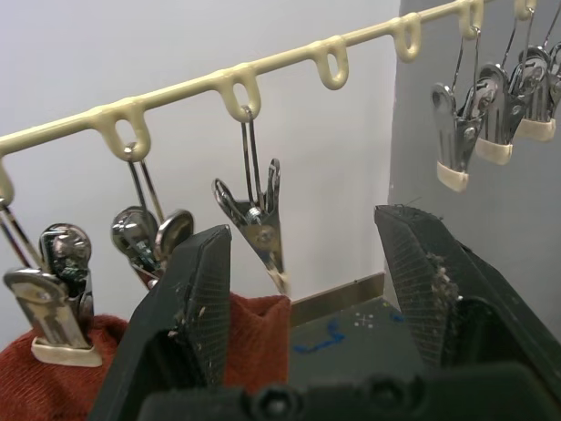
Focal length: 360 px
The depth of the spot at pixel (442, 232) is 81 mm.
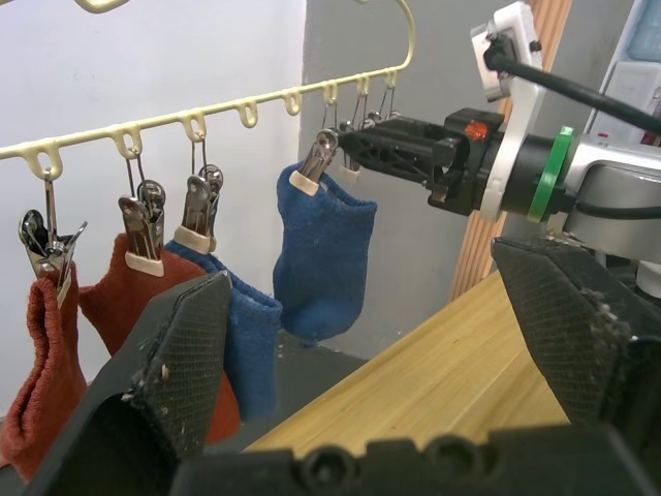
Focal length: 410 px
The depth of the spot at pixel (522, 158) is 223 mm.
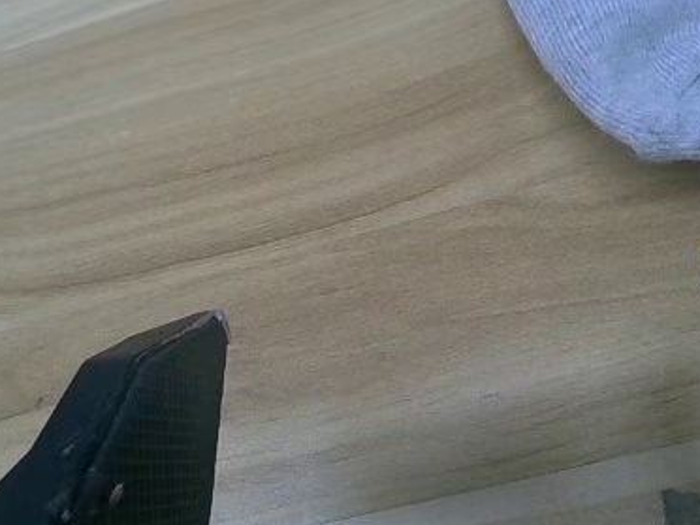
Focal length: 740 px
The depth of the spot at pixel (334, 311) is 175 mm.
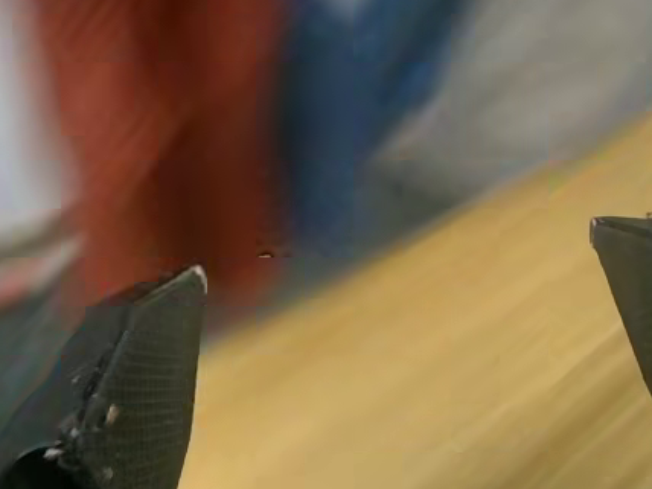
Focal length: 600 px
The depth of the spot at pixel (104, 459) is 66 mm.
